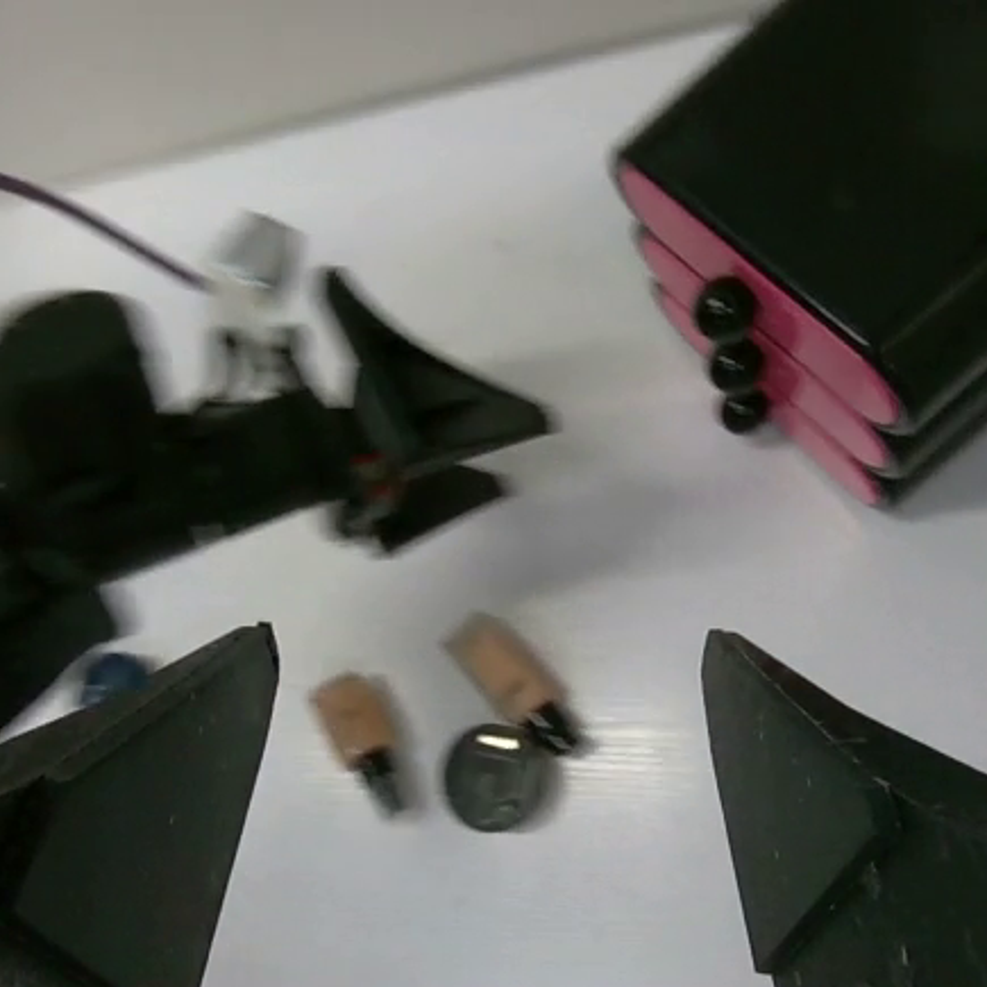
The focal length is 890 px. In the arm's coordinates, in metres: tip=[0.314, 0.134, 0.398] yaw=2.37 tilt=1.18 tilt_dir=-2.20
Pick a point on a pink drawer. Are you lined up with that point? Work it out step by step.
Pink drawer: at (783, 318)
Spot straight below the gripper: (740, 759)
Error right in the picture ≈ 0.048 m
Error up in the picture ≈ 0.180 m
Picture right, in the arm's axes = (cos(yaw), sin(yaw)) = (cos(2.37), sin(2.37)) = (-0.717, 0.697)
Picture up, in the arm's axes = (-sin(yaw), cos(yaw)) = (-0.697, -0.717)
Move = error right · picture right + error up · picture up = 0.048 · (-0.717, 0.697) + 0.180 · (-0.697, -0.717) = (-0.160, -0.096) m
Target = tip + move = (0.314, 0.134) + (-0.160, -0.096) = (0.154, 0.038) m
Distance to move = √((-0.160)² + (-0.096)²) = 0.187 m
Lined up (within 0.02 m)? 0.187 ≥ 0.02, so no
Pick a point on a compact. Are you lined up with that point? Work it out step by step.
Compact: at (495, 770)
Spot straight below the gripper: (740, 759)
Error right in the picture ≈ -0.135 m
Error up in the picture ≈ -0.006 m
Picture right, in the arm's axes = (cos(yaw), sin(yaw)) = (cos(2.37), sin(2.37)) = (-0.717, 0.697)
Picture up, in the arm's axes = (-sin(yaw), cos(yaw)) = (-0.697, -0.717)
Move = error right · picture right + error up · picture up = -0.135 · (-0.717, 0.697) + (-0.006) · (-0.697, -0.717) = (0.101, -0.090) m
Target = tip + move = (0.314, 0.134) + (0.101, -0.090) = (0.415, 0.044) m
Distance to move = √(0.101² + (-0.090)²) = 0.135 m
Lined up (within 0.02 m)? 0.135 ≥ 0.02, so no
